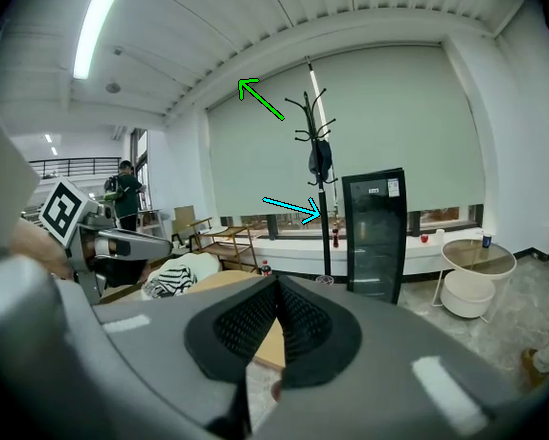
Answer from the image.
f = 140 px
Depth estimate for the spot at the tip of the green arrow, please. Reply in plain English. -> I'd estimate 4.5 feet.
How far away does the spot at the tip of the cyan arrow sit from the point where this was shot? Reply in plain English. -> The depth is 5.3 feet.
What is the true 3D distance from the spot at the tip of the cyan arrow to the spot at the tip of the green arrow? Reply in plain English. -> Roughly 6.5 feet in a straight line.
